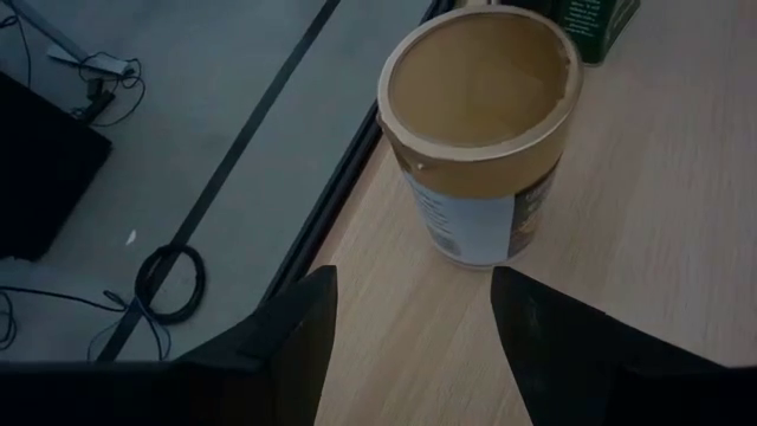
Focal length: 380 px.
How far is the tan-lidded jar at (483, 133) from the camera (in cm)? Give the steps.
True span ≈ 5.6 cm
Edge pixels: (378, 103), (561, 156)
Span in pixels = √((561 - 378)² + (156 - 103)²) = 191 px
Distance = focal length · true span / span in pixels = 380 · 5.6 / 191 = 11.1 cm
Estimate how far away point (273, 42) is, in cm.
179.2
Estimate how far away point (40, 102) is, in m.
1.49
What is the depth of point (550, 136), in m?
0.10
